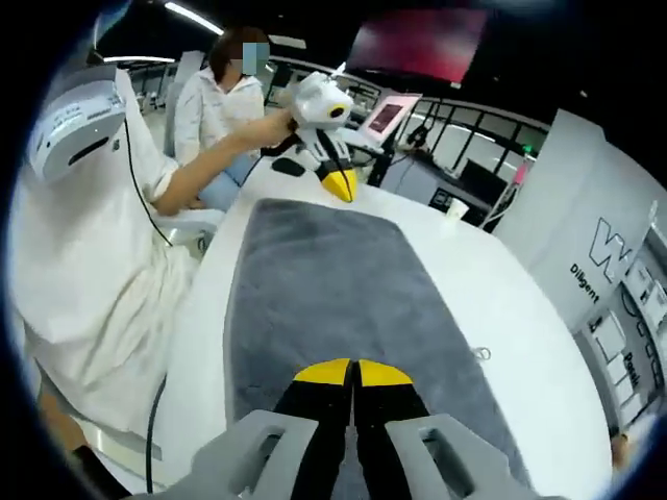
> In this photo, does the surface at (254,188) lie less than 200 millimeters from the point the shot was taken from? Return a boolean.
False
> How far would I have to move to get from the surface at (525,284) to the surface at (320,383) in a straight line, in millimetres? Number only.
918
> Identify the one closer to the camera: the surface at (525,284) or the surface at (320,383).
surface at (320,383)
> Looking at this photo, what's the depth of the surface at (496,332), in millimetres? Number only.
352
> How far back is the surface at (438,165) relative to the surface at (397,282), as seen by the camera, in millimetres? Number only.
2518
